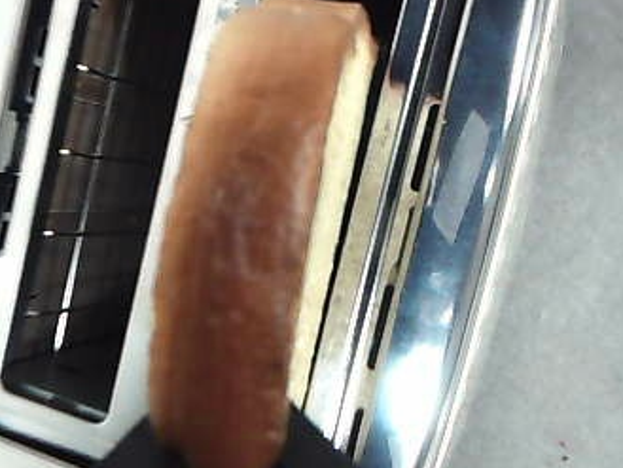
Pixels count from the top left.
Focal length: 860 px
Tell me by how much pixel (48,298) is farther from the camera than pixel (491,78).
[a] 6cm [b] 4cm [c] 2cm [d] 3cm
a
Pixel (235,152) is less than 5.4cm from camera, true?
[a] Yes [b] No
b
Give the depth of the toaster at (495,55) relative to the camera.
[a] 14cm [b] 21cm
b
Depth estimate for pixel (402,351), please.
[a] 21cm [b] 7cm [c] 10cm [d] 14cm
a
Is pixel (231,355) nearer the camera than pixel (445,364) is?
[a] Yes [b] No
a
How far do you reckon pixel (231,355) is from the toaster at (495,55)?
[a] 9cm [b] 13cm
b
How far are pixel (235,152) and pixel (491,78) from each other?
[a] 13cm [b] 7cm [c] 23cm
a
